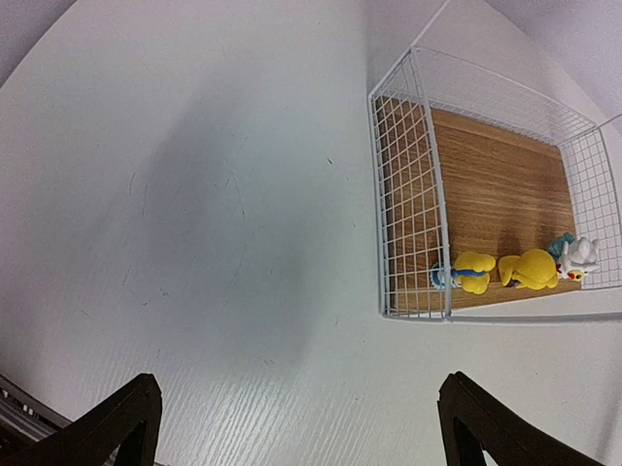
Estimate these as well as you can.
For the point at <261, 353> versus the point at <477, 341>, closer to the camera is the point at <261, 353>.
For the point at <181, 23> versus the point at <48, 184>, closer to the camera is the point at <48, 184>.
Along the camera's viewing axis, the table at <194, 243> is 228 mm out.
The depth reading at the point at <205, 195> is 236 mm.
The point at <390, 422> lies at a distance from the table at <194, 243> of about 213 mm.
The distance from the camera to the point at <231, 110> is 254 mm.
